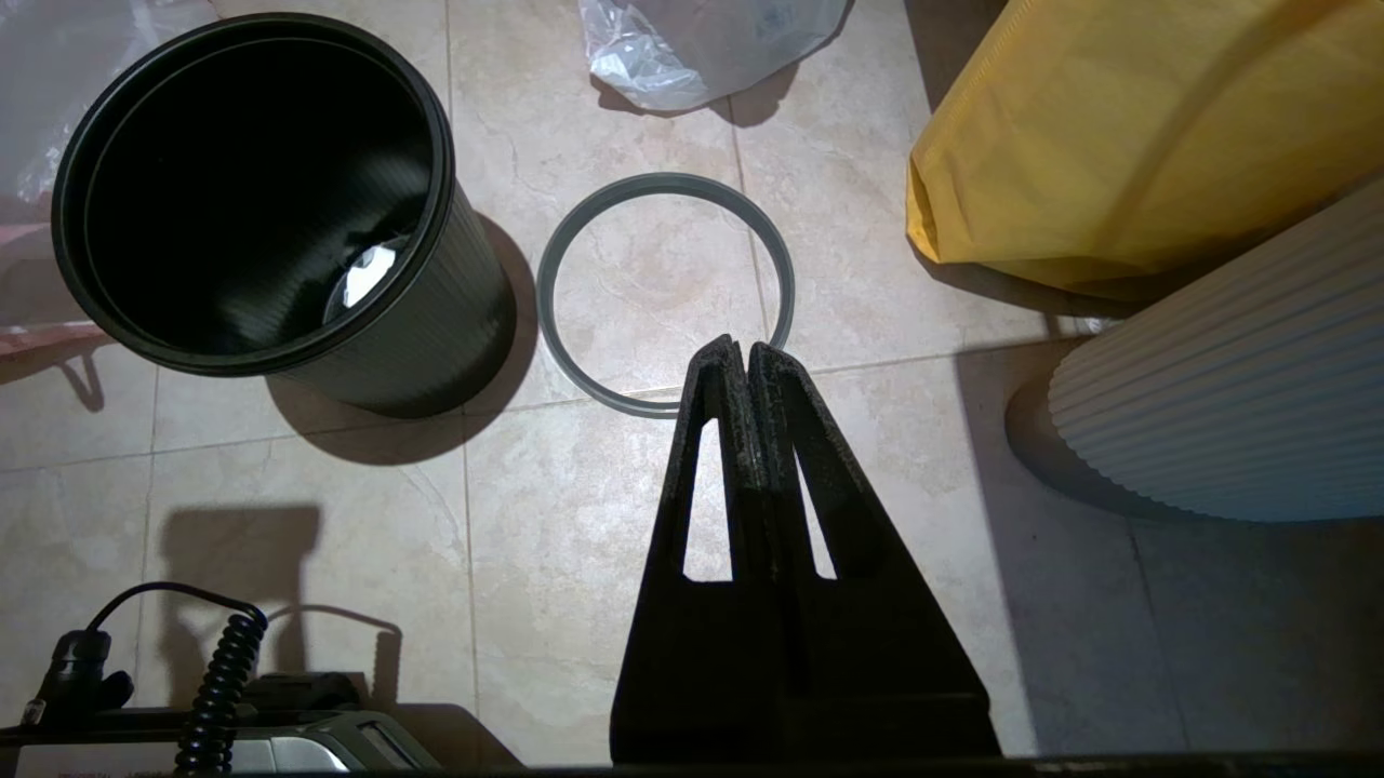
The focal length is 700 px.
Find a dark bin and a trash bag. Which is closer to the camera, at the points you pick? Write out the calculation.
Dark bin: at (256, 163), depth ≈ 55.4 cm
Trash bag: at (679, 52), depth ≈ 70.5 cm
Depths: 55.4 < 70.5
Closer to the camera: dark bin
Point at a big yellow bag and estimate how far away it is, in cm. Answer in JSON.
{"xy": [1155, 125], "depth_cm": 43.5}
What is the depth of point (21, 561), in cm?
64.3
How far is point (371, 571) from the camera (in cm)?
63.7
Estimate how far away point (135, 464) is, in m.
0.665
